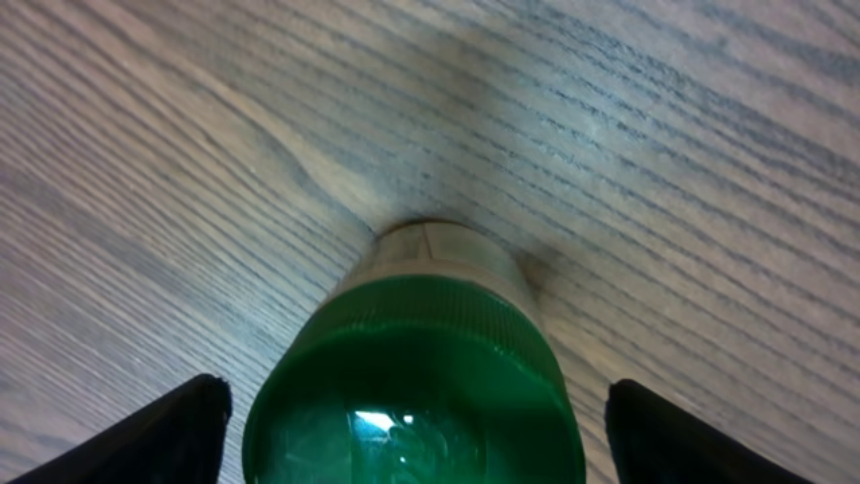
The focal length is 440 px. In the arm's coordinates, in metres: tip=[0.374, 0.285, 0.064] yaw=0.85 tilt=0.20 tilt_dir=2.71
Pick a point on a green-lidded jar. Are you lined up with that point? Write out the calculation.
Green-lidded jar: pixel (413, 395)
Where the gripper would land: (425, 400)
Gap right in the image ≈ -0.001 m
Gap up in the image ≈ 0.011 m
Image right, in the arm's axes = (cos(yaw), sin(yaw)) = (cos(0.85), sin(0.85)) = (0.660, 0.751)
Image up, in the arm's axes = (-sin(yaw), cos(yaw)) = (-0.751, 0.660)
Move = gap right × image right + gap up × image up = -0.001 × (0.660, 0.751) + 0.011 × (-0.751, 0.660) = (-0.009, 0.007) m
Goal = tip + move = (0.374, 0.285) + (-0.009, 0.007) = (0.365, 0.292) m
Length of the move = √((-0.009)² + 0.007²) = 0.011 m
Lined up (within 0.02 m)? 0.011 < 0.02, so yes
